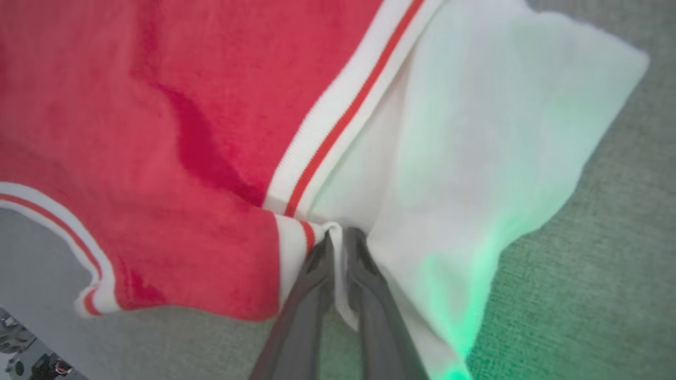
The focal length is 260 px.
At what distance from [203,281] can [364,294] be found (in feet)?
0.230

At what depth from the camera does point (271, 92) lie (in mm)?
102

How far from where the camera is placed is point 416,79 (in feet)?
0.284

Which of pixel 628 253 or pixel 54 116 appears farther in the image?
pixel 54 116

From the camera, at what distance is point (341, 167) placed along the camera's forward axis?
98 mm

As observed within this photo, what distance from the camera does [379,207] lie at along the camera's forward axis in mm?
96

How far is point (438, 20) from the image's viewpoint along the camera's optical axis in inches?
3.24

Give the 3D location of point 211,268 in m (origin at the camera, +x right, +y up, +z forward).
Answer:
(-0.049, -0.031, 0.103)

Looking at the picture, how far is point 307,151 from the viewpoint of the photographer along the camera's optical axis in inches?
3.80

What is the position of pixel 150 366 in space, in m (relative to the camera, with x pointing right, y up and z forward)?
(-0.086, -0.083, 0.118)

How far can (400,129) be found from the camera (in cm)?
9.0

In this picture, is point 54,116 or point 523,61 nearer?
point 523,61

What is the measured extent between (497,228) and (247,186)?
9.0cm

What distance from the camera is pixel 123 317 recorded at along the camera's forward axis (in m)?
0.120

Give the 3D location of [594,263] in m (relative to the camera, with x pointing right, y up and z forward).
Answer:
(0.081, -0.023, 0.078)

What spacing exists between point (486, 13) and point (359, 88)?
0.046 metres

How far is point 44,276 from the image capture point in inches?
5.13

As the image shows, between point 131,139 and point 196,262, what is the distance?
0.200 feet

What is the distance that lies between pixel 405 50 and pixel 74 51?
0.158 m

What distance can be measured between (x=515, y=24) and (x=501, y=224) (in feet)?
0.210

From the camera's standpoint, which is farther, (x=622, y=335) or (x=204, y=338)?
(x=204, y=338)
